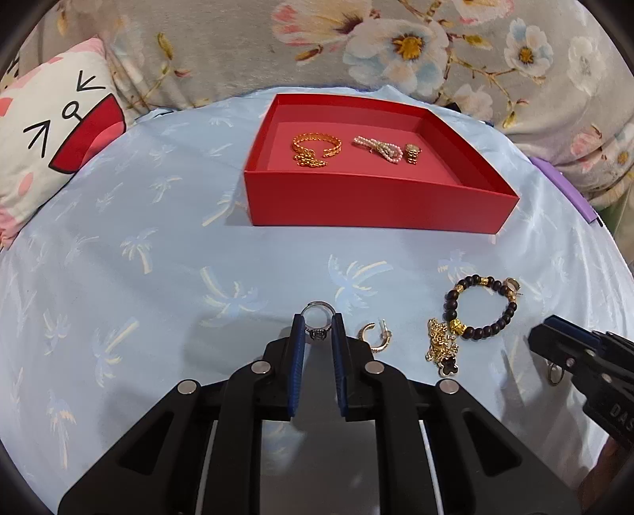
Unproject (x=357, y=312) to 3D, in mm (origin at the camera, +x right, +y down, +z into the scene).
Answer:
(24, 33, 142)

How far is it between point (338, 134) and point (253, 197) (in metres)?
0.205

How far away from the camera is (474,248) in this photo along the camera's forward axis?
18.6 centimetres

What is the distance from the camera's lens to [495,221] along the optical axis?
0.187 meters

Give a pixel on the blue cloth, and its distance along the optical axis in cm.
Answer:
(159, 246), 16.6 cm

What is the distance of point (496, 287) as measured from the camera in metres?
0.156

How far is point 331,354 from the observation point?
0.124 metres

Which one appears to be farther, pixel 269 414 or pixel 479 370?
pixel 479 370

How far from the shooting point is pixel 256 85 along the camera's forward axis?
399mm

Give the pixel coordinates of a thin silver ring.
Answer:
[316,317]

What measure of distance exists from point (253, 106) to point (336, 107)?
0.142 metres

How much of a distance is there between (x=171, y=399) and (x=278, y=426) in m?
0.060

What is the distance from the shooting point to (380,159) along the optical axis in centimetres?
27.2

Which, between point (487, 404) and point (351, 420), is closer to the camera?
point (351, 420)

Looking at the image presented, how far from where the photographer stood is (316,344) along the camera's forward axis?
127 mm

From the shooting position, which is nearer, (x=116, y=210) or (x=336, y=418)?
(x=336, y=418)

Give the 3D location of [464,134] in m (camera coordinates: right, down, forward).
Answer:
(0.271, -0.226, 0.346)

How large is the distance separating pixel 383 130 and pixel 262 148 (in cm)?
21.9

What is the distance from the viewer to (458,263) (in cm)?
17.4
